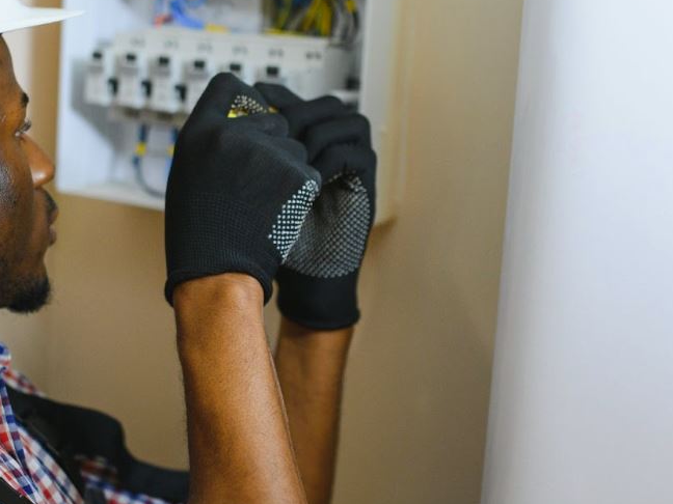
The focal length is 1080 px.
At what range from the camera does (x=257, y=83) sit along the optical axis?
1.09 m

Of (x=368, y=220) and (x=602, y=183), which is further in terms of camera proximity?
(x=368, y=220)

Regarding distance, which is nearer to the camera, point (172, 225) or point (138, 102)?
point (172, 225)

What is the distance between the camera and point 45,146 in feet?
4.65

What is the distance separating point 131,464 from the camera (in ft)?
3.81

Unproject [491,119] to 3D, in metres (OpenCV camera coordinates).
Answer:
(0.17, -0.14, 1.19)

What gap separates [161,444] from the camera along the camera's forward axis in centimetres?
145

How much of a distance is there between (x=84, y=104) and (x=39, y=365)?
0.40 meters

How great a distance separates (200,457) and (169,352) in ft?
1.99

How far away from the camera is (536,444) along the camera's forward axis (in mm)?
900

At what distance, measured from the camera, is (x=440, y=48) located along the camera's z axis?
47.6 inches

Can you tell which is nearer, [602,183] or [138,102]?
[602,183]

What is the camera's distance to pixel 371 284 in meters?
1.29

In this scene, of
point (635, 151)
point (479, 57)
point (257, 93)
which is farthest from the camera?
point (479, 57)

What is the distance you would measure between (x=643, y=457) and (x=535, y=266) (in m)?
0.17

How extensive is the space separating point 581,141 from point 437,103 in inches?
15.0

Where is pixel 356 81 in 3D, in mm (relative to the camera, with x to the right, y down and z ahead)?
(22, -195, 1244)

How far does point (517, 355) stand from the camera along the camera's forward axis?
2.97 feet

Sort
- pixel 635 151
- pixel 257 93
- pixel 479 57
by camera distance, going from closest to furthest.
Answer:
pixel 635 151 < pixel 257 93 < pixel 479 57

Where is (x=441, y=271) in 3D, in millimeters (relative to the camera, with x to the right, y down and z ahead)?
(118, 22, 1241)

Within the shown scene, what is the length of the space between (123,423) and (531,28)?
33.2 inches

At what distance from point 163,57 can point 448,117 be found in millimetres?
330

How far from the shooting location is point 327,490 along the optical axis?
1.18m
